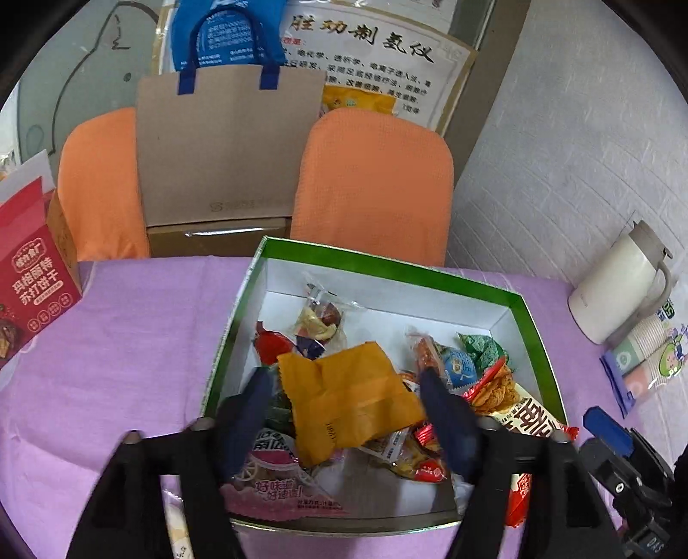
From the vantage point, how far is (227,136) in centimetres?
44.7

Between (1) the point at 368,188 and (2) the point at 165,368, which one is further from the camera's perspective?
(1) the point at 368,188

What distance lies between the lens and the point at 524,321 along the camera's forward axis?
9.61 inches

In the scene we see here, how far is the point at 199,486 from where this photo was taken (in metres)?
0.046

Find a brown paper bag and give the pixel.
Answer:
(224, 151)

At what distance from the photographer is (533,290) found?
0.404 meters

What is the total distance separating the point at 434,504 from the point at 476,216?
90.1cm

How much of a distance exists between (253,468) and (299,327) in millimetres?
123

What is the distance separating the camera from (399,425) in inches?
6.27

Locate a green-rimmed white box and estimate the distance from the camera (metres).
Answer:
(530, 327), 0.233 metres

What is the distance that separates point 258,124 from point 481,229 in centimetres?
75.5

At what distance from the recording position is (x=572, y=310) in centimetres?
39.5

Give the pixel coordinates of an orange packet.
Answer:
[344,396]

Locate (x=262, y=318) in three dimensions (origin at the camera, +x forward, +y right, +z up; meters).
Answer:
(0.245, -0.080, -0.016)

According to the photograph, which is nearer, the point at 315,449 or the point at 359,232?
the point at 315,449

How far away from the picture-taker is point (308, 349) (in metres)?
0.213

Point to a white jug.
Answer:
(619,284)

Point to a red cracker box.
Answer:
[30,293]

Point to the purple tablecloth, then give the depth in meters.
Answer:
[142, 336], 0.196 meters

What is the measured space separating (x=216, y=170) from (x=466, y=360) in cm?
59.8

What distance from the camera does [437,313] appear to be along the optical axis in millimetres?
284

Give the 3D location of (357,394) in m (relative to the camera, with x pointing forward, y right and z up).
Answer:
(0.156, 0.007, -0.056)
